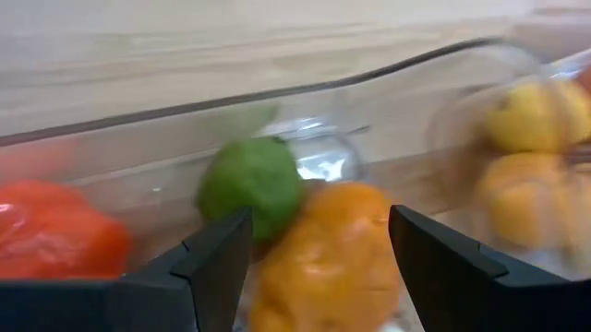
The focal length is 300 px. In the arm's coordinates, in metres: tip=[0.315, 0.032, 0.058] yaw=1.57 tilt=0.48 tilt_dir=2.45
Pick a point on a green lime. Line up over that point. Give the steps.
Green lime: pixel (250, 185)
Going straight down, the gripper lands at: (306, 214)
Gap right in the picture ≈ -0.023 m
Gap up in the picture ≈ 0.012 m
Picture right, in the arm's axes = (cos(yaw), sin(yaw)) = (cos(1.57), sin(1.57)) = (0.001, 1.000)
Picture up, in the arm's axes = (-sin(yaw), cos(yaw)) = (-1.000, 0.001)
Move = gap right × picture right + gap up × picture up = -0.023 × (0.001, 1.000) + 0.012 × (-1.000, 0.001) = (-0.012, -0.023) m
Target = tip + move = (0.315, 0.032) + (-0.012, -0.023) = (0.303, 0.009) m
Distance to move = √((-0.012)² + (-0.023)²) = 0.026 m
Lined up to begin with (within 0.02 m)? 0.026 ≥ 0.02, so no
